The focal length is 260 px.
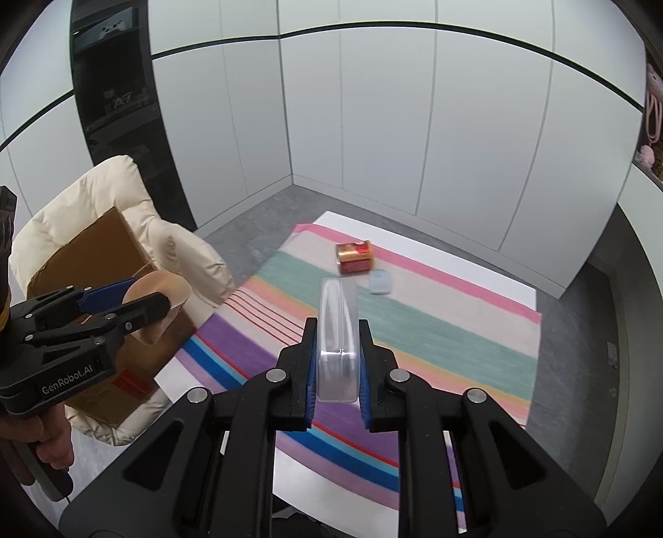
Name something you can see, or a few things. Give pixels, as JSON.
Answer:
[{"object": "clear case", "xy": [338, 327]}]

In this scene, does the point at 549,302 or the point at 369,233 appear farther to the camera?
the point at 549,302

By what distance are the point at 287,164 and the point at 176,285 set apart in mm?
1588

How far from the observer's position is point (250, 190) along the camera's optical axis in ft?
4.75

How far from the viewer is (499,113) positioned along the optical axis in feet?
2.27

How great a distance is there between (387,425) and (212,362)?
0.37 metres

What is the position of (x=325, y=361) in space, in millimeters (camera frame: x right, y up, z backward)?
(-3, -39, -92)

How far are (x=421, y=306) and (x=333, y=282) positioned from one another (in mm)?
346

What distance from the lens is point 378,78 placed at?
91.1cm

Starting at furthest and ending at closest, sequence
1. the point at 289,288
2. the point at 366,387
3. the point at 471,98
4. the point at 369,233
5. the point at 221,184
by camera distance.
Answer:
1. the point at 221,184
2. the point at 471,98
3. the point at 369,233
4. the point at 289,288
5. the point at 366,387

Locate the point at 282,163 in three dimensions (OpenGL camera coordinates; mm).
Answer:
(-325, 627, -1551)

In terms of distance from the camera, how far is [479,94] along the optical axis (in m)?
0.70

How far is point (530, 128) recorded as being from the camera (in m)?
0.64

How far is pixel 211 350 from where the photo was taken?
36.1cm

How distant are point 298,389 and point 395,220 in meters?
1.35

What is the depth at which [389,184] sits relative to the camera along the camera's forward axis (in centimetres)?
124.4

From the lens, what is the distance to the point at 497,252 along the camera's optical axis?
3.428 ft

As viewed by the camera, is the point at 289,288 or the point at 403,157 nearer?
the point at 289,288
